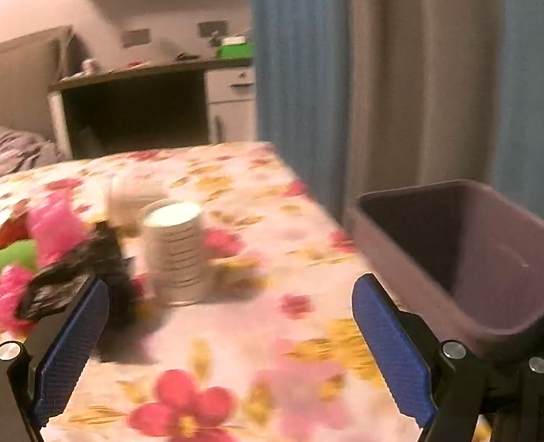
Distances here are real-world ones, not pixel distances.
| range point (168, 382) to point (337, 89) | 57 centimetres |
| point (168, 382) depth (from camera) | 21 centimetres |
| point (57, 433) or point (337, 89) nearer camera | Point (57, 433) |
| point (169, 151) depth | 67 centimetres |
